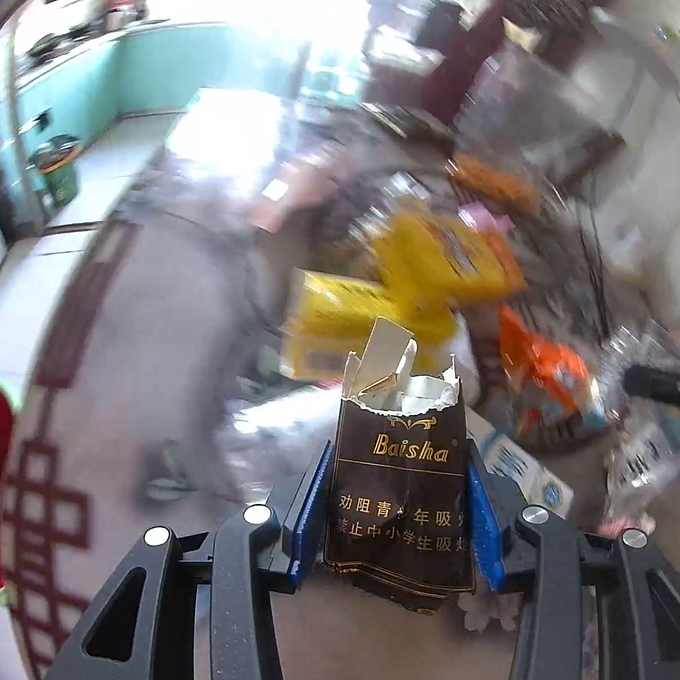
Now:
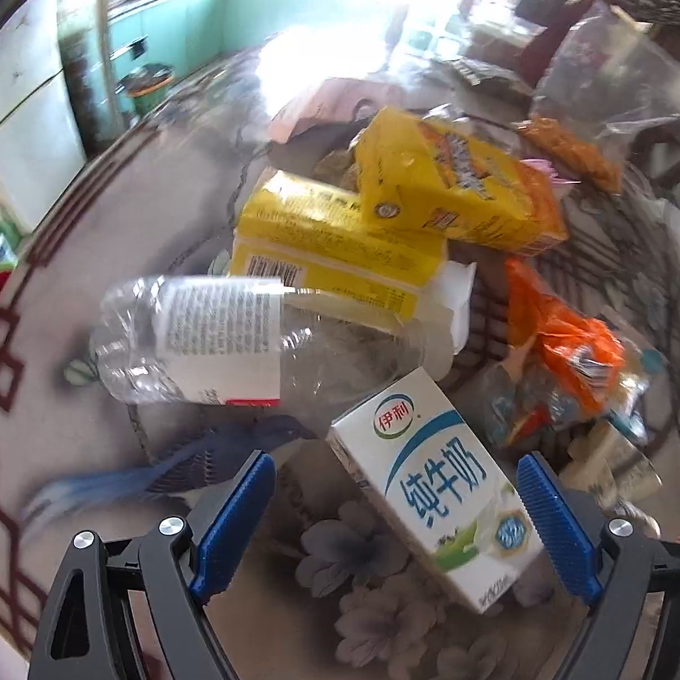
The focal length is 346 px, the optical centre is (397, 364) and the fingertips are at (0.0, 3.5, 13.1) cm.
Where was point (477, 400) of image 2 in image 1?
[496, 414]
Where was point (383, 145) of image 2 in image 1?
[408, 251]
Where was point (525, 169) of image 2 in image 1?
[488, 237]
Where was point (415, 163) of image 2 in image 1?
[436, 264]
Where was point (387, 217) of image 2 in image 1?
[424, 309]
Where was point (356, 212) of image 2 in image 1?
[389, 304]
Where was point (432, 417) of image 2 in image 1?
[485, 436]
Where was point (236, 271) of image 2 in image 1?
[299, 366]
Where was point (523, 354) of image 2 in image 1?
[520, 378]
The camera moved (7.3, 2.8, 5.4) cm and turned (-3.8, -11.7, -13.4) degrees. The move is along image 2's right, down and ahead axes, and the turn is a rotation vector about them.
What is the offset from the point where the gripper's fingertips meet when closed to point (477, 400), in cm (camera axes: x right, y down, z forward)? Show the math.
Match in image 1: (496, 414)
Lens distortion: small
Without the rotation = (496, 414) rotated by (3.8, 11.7, 13.4) degrees = (563, 426)
Shift in x = 563 - 477 = 86 px
Pixels from centre = 563 - 397 = 166 px
Depth = (focal length × move right - pixels from centre × move ahead) / shift = (346 × 7.3 - 166 × 5.4) / 86 = (2525.8 - 896.4) / 86 = 1629.4 / 86 = 18.9 cm
Right of the camera = (x - centre x) × depth / focal length = (477 - 397) × 18.9 / 346 = 4.4 cm
Down from the camera = (y - centre y) × depth / focal length = (400 - 364) × 18.9 / 346 = 2.0 cm
From the fingertips = (right, down, depth) - fingertips = (4.4, 2.0, 18.9) - (0.0, 3.5, 13.1) = (4.4, -1.5, 5.8) cm
Between the fingers? no
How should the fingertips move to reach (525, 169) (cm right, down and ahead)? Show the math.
Match in image 1: (488, 237)
Lens distortion: too large to triangulate
Depth ≈ 18.9 cm
Right of the camera ≈ 8.4 cm
Down from the camera ≈ -12.8 cm
From the fingertips = (right, down, depth) - fingertips = (8.4, -12.8, 18.9) - (0.0, 3.5, 13.1) = (8.4, -16.3, 5.8) cm
Between the fingers? no
